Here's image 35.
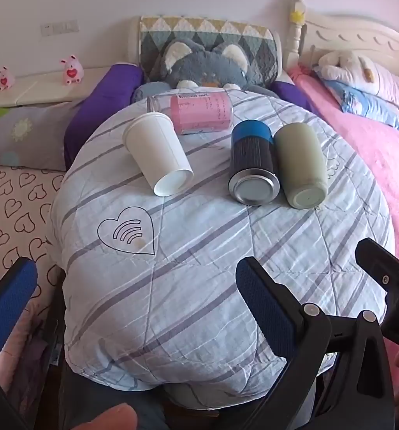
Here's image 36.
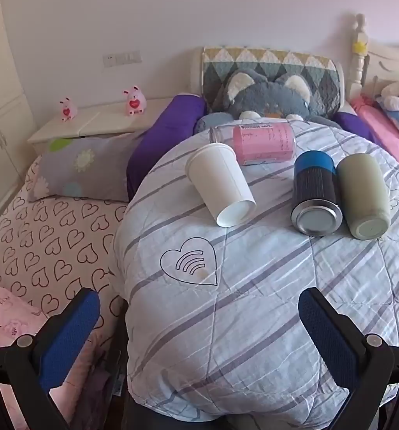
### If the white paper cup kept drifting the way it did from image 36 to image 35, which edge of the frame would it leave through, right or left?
left

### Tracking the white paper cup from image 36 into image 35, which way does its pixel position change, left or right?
left

